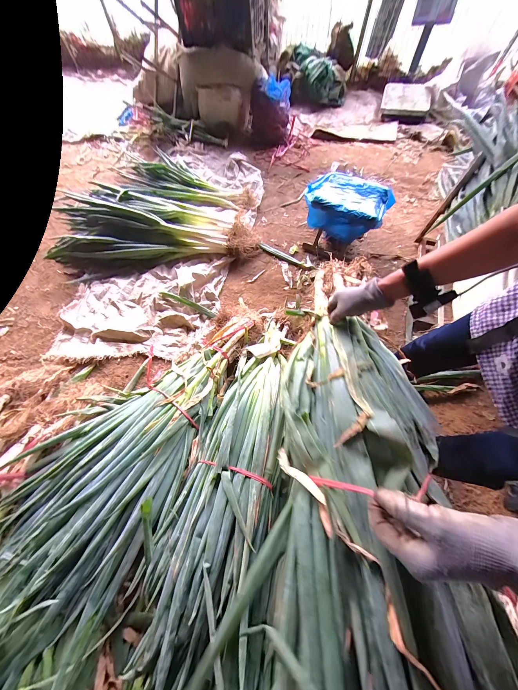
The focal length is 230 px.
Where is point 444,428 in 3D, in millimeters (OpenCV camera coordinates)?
(709, 319, 871)

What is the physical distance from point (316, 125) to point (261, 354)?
2.463 metres

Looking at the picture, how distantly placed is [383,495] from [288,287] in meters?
1.031

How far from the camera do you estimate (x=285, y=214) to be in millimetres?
1462

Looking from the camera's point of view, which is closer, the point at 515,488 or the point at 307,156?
the point at 515,488

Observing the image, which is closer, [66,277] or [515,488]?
[515,488]

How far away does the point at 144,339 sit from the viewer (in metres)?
1.056

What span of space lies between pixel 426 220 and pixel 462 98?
1.208 meters

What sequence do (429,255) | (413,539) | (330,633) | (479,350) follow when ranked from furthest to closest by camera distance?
(479,350) > (429,255) > (330,633) > (413,539)

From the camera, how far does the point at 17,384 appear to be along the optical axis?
85.0 cm

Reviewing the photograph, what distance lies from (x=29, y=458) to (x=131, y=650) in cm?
55.5

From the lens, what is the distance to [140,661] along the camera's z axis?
18.72 inches

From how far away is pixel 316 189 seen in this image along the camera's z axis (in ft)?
3.620

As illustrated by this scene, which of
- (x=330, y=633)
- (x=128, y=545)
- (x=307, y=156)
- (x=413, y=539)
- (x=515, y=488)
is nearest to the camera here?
(x=413, y=539)

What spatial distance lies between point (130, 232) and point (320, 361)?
127.9 cm

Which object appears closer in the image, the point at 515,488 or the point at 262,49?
the point at 515,488

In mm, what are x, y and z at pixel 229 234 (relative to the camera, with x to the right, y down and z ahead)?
(-158, -600, 1237)

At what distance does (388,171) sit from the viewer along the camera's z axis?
5.286 feet

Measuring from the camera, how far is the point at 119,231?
1.224 meters

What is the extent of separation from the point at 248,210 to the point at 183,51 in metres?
1.241

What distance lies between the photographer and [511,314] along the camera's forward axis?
435mm

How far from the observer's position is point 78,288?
46.39 inches

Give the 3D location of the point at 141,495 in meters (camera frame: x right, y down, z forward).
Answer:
(-0.322, 0.413, 0.626)
